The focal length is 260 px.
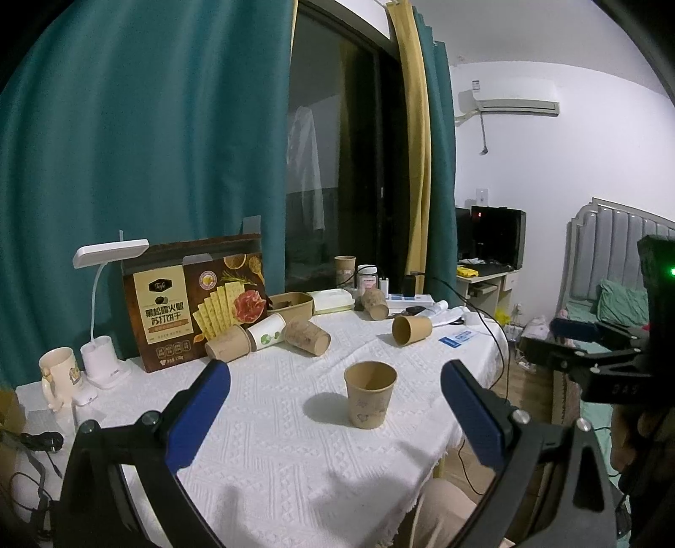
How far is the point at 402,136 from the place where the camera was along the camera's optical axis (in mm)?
1161

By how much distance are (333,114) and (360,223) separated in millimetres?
744

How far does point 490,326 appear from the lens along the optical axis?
25.48 inches

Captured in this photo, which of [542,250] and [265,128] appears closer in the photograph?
[265,128]

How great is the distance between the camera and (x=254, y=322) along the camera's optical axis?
2.010 ft

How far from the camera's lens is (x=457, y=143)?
6.349 ft

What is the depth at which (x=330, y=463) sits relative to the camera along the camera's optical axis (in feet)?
0.908

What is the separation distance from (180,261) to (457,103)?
261.8 centimetres

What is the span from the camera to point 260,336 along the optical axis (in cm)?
55.8

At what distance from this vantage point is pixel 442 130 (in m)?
1.084

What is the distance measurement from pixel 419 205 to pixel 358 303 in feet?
2.160

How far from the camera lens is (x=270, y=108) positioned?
0.548m

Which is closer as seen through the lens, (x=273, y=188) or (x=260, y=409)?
(x=260, y=409)

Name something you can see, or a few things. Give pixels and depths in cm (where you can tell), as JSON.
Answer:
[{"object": "brown cracker box", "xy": [194, 304], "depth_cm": 49.5}, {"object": "white desk lamp", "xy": [101, 359]}, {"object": "task cup", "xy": [370, 394], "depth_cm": 31.0}, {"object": "worktop", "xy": [274, 455], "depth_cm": 28.6}, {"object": "cream mug", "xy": [57, 371]}]

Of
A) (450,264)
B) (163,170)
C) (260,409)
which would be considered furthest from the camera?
(450,264)

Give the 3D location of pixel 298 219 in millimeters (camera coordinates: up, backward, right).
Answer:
(438, -1617, -229)

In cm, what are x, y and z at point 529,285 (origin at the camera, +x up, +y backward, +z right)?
(2.5, -176.9, 168.4)

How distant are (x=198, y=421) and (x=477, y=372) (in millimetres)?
520
